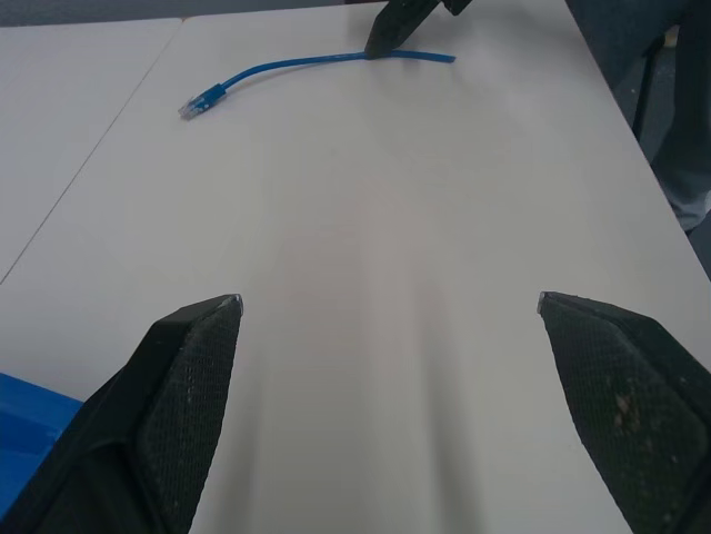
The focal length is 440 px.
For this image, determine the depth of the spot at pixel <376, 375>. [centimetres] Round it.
Looks like 21 centimetres.
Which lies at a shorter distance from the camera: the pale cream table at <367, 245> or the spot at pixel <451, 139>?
Pretty sure it's the pale cream table at <367, 245>.
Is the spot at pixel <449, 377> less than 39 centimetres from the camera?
yes
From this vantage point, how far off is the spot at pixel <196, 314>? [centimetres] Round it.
Depth: 8 centimetres.
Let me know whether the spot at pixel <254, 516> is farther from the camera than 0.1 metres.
yes
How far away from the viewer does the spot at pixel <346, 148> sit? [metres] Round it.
Maybe 0.31 metres.
